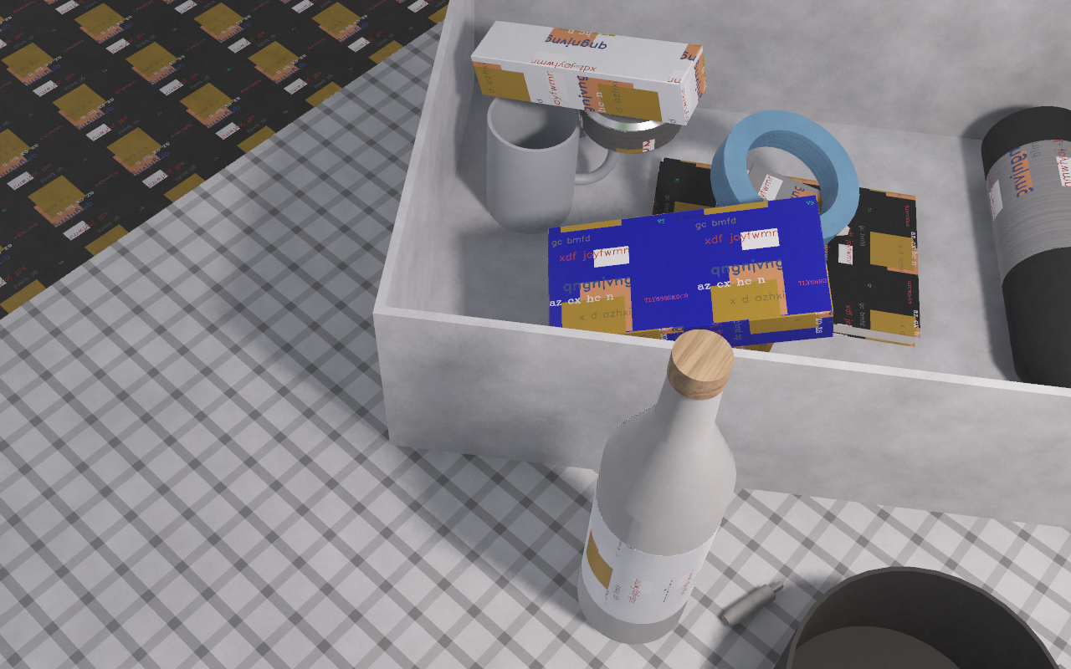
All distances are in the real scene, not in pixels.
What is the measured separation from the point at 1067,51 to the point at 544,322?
0.506 metres

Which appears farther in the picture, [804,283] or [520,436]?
[520,436]

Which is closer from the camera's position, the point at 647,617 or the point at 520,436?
the point at 647,617

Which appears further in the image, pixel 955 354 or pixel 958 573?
pixel 955 354

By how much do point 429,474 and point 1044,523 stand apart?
1.494 feet

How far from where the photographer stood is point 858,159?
1.024m

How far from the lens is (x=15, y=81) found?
2.280 m

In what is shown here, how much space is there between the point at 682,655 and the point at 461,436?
21.8 centimetres

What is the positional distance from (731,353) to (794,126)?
14.65 inches

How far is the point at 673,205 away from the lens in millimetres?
964

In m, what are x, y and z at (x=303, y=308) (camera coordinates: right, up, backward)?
(-0.189, 0.021, -0.907)

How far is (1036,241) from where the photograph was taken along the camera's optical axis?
2.881 feet

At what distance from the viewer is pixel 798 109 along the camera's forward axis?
104.0cm

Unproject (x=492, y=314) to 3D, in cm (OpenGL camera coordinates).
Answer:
(-3.5, 1.7, -90.8)

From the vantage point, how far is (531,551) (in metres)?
0.796

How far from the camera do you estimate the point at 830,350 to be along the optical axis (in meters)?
0.902

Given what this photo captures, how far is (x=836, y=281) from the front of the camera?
0.924 metres
